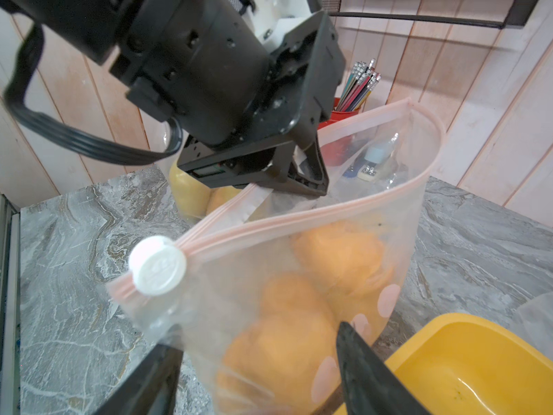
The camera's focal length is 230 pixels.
The distance from the camera to the spot at pixel (476, 353) comes out to 22.4 cm.
The spot at pixel (21, 262) sits 31.0 cm from the camera.
Straight-line distance, the spot at pixel (476, 353) to the spot at pixel (109, 40): 33.5 cm.
Measured from the camera, the farther of the spot at pixel (109, 40) and the spot at pixel (75, 97) is the spot at pixel (75, 97).
Between the spot at pixel (482, 215) and the spot at pixel (21, 262), the distance is 75.0 cm.
